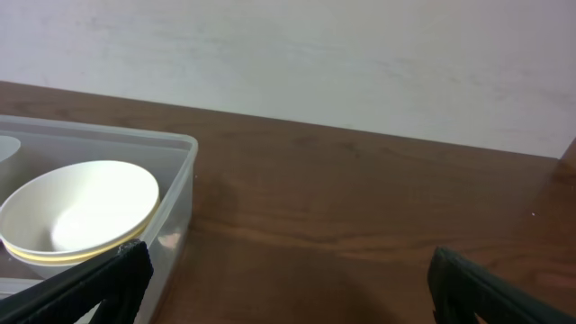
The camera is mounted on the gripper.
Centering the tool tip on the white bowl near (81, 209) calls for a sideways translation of 192 mm to the left.
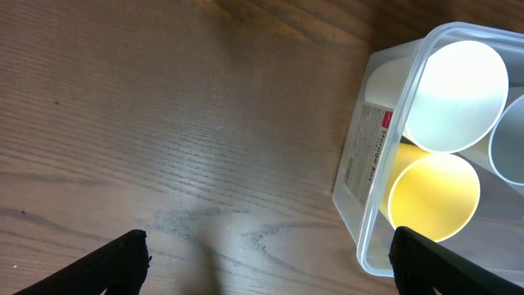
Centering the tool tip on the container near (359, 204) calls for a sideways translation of 77 mm to the right.
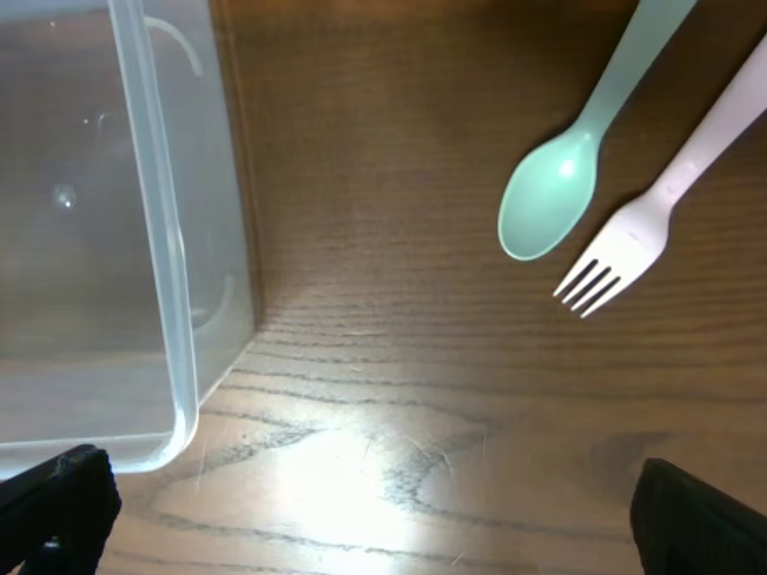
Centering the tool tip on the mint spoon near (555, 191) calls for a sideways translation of 78 mm to the right.
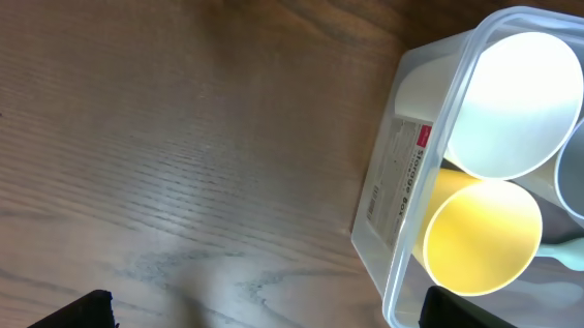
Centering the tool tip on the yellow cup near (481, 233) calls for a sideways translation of 153 mm to the right.
